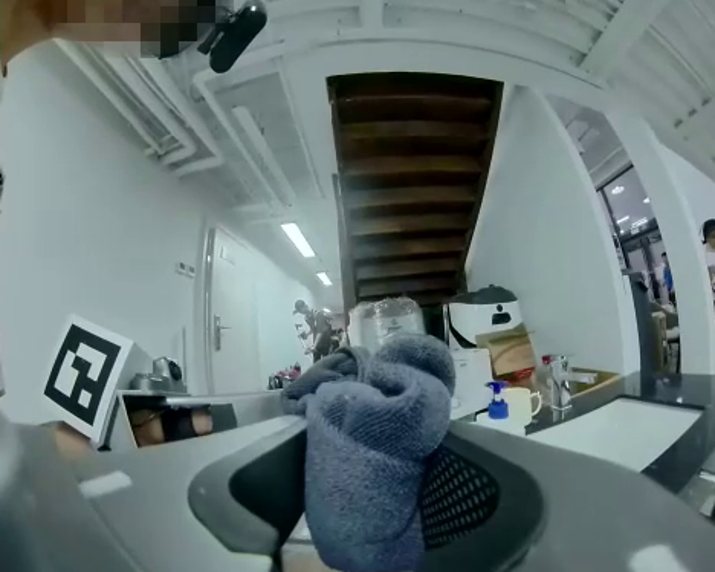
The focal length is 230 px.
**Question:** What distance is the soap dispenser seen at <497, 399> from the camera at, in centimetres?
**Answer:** About 29.3 centimetres

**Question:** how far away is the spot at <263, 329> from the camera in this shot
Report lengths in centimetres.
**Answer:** About 287.0 centimetres

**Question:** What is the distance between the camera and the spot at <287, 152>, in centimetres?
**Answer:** About 195.2 centimetres

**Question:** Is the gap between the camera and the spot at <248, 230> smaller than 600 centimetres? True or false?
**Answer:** True

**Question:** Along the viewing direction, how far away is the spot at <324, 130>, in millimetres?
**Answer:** About 1568 millimetres

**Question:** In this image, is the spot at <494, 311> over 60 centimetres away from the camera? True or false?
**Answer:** True

